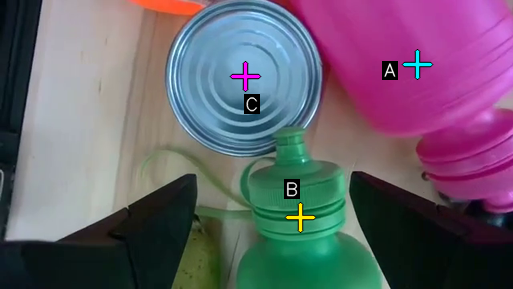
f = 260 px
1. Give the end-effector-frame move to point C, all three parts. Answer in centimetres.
left: 1.6; up: 4.0; forward: 4.5
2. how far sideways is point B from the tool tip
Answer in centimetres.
right: 0.9
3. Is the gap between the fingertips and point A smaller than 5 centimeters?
no
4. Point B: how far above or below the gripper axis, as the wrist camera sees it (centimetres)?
down: 1.4
